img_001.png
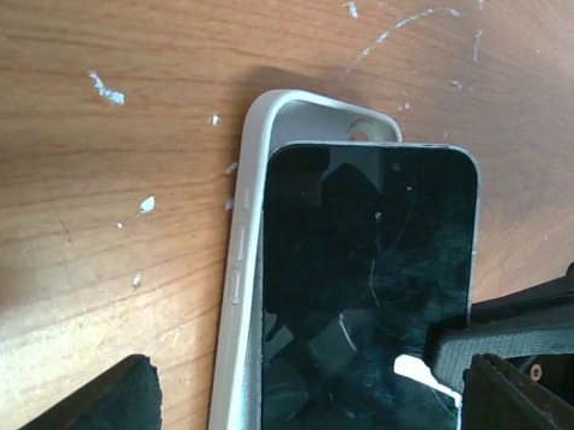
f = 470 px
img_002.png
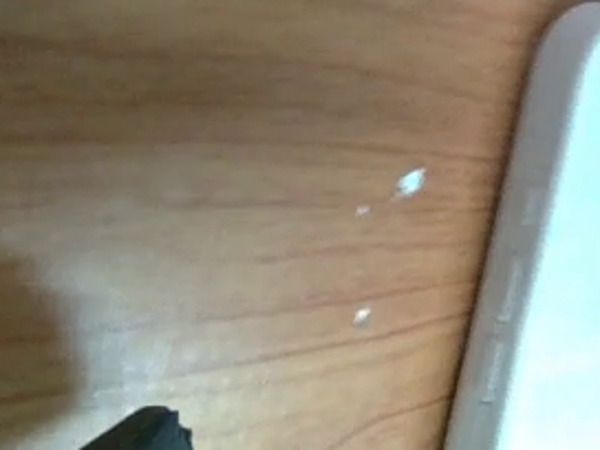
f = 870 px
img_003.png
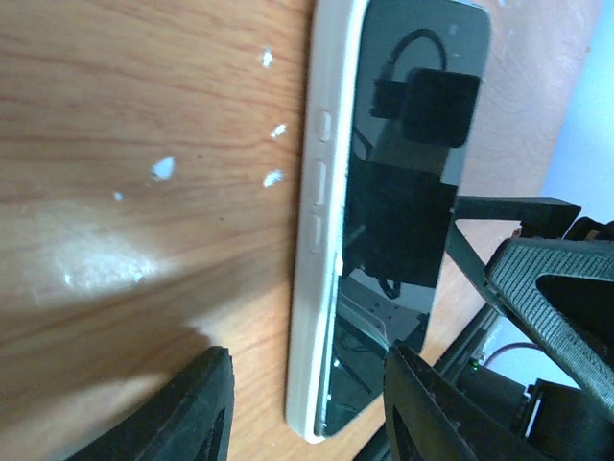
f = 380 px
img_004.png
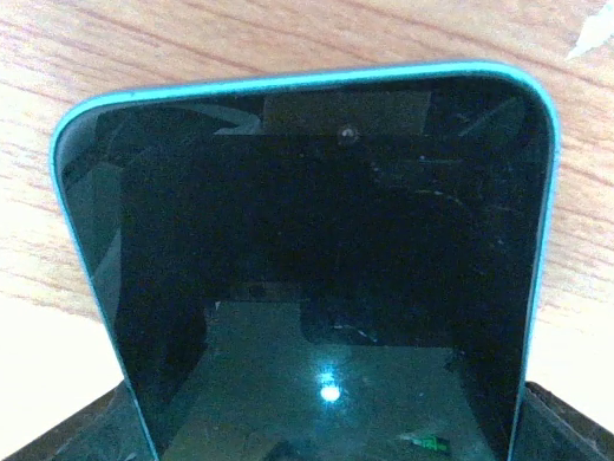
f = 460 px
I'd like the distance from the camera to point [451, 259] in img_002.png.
5.5 inches
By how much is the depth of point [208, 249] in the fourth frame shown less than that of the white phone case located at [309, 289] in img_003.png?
1.2 inches
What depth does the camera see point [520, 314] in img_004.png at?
3.1 inches
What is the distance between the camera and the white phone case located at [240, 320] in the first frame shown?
5.9 inches
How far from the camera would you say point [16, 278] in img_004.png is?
4.2 inches
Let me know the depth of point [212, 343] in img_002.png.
4.7 inches
